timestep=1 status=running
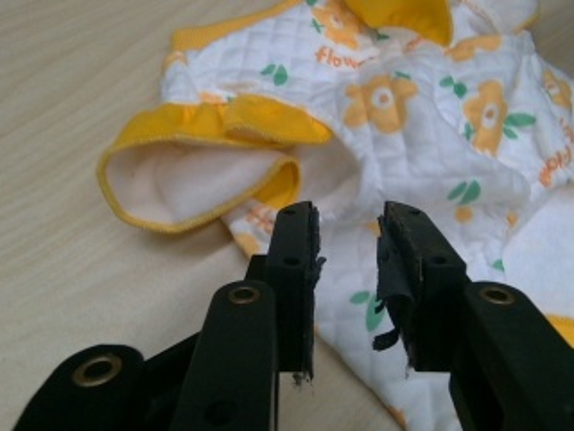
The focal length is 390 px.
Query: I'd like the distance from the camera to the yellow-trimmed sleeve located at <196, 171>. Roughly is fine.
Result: 151 mm
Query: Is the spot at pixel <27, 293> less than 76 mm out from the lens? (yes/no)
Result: no
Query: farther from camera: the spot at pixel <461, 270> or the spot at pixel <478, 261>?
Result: the spot at pixel <478, 261>
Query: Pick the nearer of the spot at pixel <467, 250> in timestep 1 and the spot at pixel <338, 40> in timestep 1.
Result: the spot at pixel <467, 250> in timestep 1
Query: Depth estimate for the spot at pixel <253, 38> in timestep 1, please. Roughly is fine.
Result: 182 mm
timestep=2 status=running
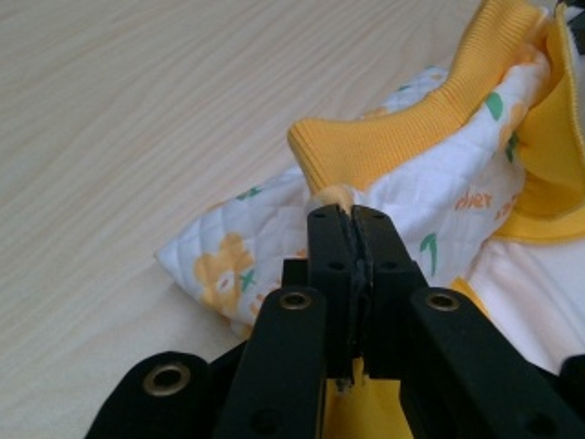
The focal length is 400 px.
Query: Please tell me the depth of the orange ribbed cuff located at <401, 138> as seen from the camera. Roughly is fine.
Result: 116 mm
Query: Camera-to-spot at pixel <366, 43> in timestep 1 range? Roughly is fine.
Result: 190 mm
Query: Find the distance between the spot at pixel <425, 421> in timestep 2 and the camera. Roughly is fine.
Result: 67 mm
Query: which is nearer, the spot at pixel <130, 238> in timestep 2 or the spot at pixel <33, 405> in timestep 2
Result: the spot at pixel <33, 405> in timestep 2
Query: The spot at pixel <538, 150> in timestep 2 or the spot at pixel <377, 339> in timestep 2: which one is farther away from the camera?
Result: the spot at pixel <538, 150> in timestep 2
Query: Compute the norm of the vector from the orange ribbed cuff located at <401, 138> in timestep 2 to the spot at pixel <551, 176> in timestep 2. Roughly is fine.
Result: 84 mm
